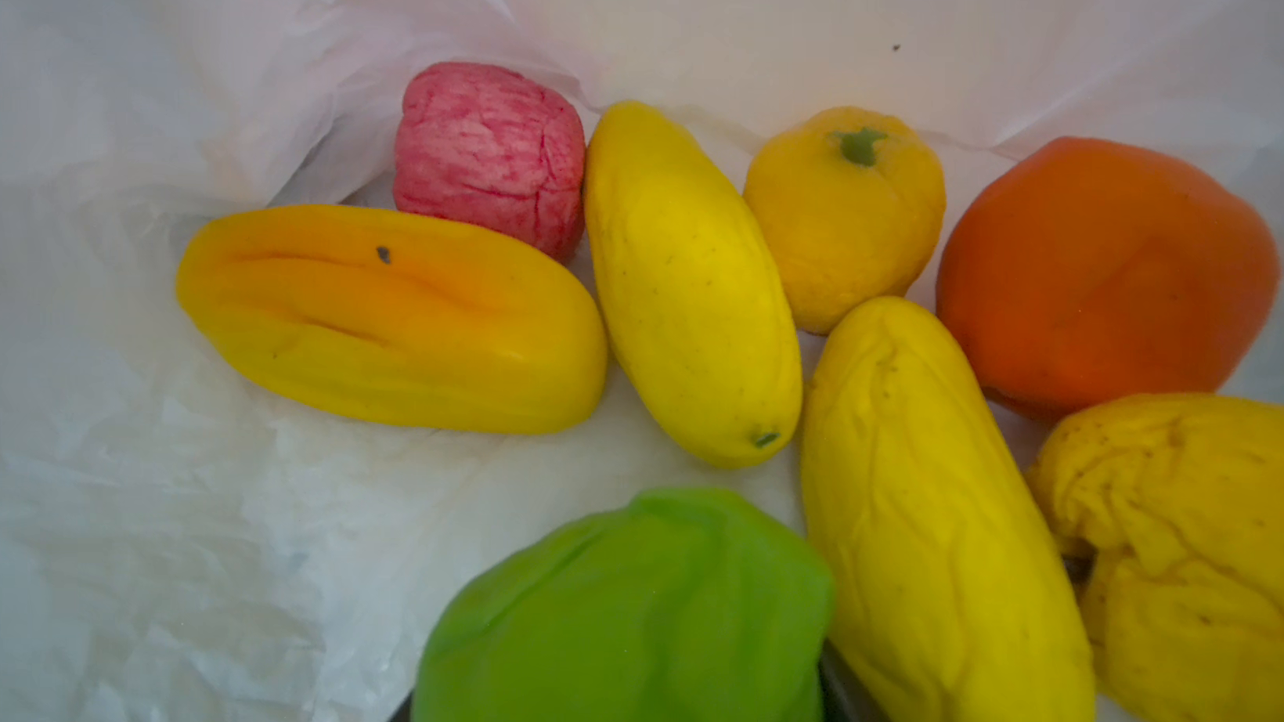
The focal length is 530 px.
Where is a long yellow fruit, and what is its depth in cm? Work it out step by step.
Position in the image: (405, 319)
Endpoints: (176, 286), (606, 348)
Size in the image = √((606 − 176)² + (348 − 286)²) = 434 px
Real size ≈ 11.8 cm
Distance = focal length × real size / size in the image = 530 × 11.8 / 434 = 14.4 cm
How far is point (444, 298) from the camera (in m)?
0.140
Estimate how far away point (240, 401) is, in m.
0.161
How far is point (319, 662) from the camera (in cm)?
12.4
